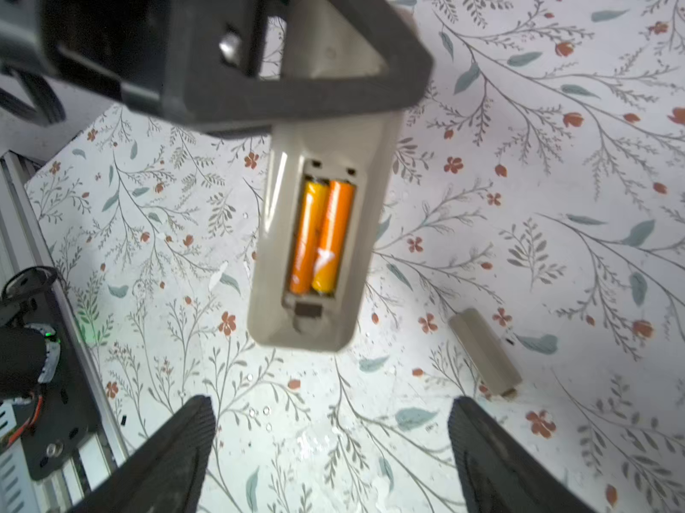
[INFO] range to the point at (188, 461) (millimetres): 79
[INFO] camera range to the point at (513, 367) (millimetres): 211
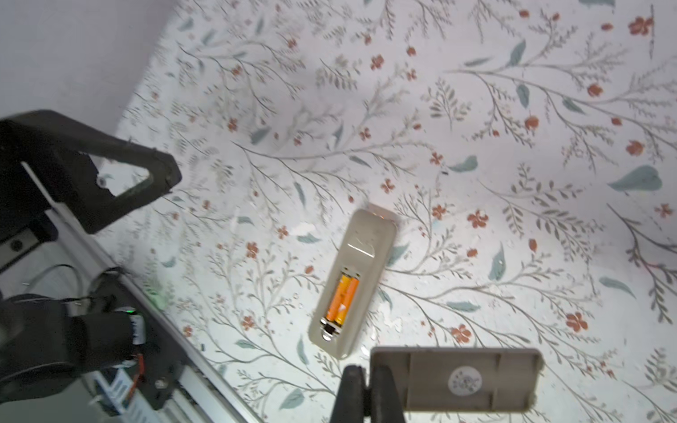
[INFO] range to the point at (666, 335) (millimetres): 190
[INFO] camera range to the point at (46, 32) (millimetres): 489
